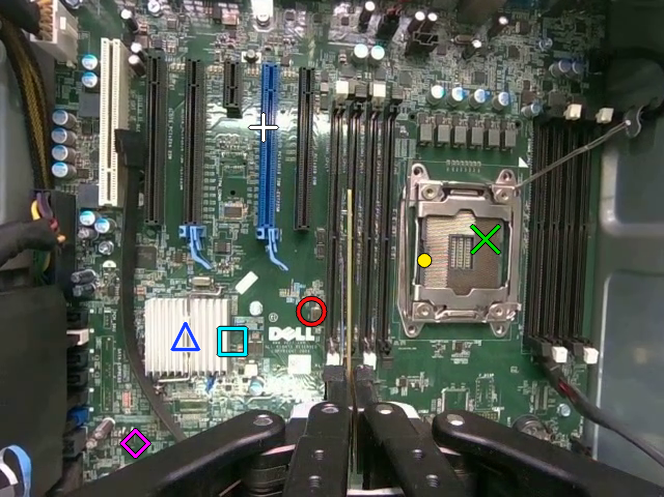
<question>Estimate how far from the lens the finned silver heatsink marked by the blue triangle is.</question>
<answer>Around 8.8 inches.</answer>
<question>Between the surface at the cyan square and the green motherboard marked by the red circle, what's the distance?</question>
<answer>Around 1.9 inches.</answer>
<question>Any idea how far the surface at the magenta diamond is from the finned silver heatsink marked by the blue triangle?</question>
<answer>Around 2.8 inches.</answer>
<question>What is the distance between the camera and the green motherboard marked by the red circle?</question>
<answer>Around 9.4 inches.</answer>
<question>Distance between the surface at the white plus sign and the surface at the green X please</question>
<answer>Around 5.7 inches.</answer>
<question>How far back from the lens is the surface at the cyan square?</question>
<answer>Around 9.2 inches.</answer>
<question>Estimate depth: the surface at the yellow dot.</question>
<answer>Around 9.5 inches.</answer>
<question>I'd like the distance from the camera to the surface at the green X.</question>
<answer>Around 9.7 inches.</answer>
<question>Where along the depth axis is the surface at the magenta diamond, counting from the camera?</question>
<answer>Around 9.1 inches.</answer>
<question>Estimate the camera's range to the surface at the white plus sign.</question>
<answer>Around 8.8 inches.</answer>
